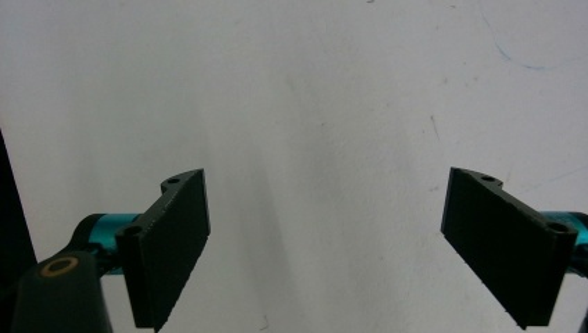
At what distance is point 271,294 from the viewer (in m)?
0.168

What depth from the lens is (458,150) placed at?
192 millimetres

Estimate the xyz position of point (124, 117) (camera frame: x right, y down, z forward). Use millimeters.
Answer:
(-95, -27, 167)

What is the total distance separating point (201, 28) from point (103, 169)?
0.098m

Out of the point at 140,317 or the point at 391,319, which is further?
the point at 391,319

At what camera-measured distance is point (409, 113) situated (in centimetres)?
19.0

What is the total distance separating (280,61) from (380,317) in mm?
162

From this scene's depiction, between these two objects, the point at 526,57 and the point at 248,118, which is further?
the point at 526,57

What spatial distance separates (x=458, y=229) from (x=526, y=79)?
6.74 inches

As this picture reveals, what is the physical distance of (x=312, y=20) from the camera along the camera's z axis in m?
0.187

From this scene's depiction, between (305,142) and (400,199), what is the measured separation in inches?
2.64

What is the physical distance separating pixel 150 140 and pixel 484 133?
207 mm

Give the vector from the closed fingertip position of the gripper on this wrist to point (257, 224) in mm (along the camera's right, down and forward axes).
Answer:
(-29, 26, 59)

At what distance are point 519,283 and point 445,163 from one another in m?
0.129

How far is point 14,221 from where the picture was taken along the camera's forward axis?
15.6 centimetres

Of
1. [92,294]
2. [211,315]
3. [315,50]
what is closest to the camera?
[92,294]

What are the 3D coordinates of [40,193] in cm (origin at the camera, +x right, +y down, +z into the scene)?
(-13.4, 1.4, 15.8)

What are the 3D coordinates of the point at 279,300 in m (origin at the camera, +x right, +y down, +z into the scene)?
(-0.008, 0.075, 0.168)

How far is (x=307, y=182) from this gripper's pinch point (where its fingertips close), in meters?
0.065

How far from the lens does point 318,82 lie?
184 mm

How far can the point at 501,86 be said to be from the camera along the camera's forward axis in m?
0.201

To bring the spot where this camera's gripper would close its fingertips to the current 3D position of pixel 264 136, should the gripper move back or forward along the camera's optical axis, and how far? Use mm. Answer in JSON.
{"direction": "forward", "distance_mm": 64}

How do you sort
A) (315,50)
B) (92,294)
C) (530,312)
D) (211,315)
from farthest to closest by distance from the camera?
(315,50) > (211,315) > (530,312) > (92,294)

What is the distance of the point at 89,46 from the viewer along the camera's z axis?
6.64 inches

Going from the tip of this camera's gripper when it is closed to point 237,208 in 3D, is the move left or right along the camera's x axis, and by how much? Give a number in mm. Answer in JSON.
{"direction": "left", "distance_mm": 40}

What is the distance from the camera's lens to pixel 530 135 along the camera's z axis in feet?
0.656

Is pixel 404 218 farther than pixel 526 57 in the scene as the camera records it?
No
